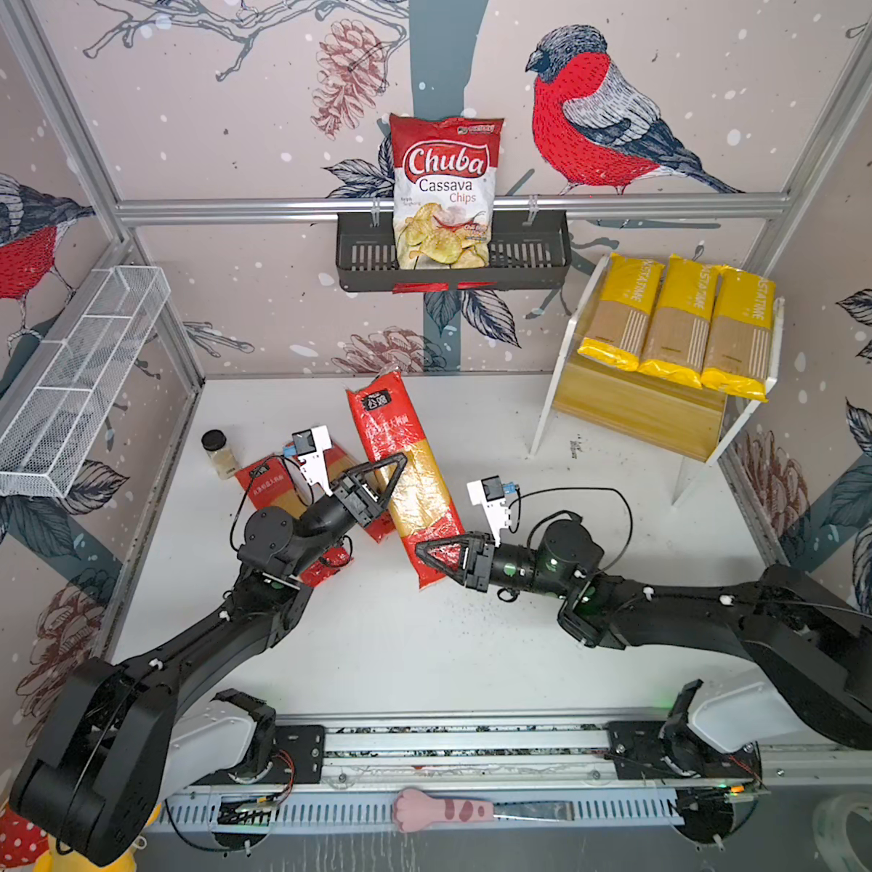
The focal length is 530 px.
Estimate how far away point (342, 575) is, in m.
0.913
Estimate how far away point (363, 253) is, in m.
0.960
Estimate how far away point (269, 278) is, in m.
1.094
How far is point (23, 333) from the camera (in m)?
0.764
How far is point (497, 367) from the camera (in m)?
1.267
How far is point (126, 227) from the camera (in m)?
0.957
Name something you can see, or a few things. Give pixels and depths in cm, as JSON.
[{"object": "wooden two-tier shelf", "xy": [634, 402], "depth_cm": 98.9}, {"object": "spice jar black lid", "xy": [213, 440], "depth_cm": 100.1}, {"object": "Chuba cassava chips bag", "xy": [442, 204], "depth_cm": 87.8}, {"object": "black hanging wire basket", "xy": [531, 250], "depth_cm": 96.2}]
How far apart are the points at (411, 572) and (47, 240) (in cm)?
74.9
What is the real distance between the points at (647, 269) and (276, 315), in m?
0.744
